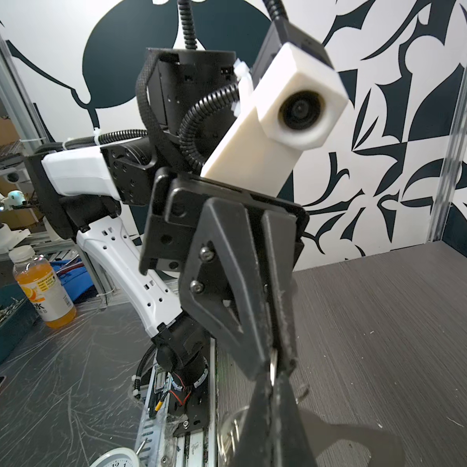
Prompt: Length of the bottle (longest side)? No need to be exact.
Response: That's around 20 centimeters.

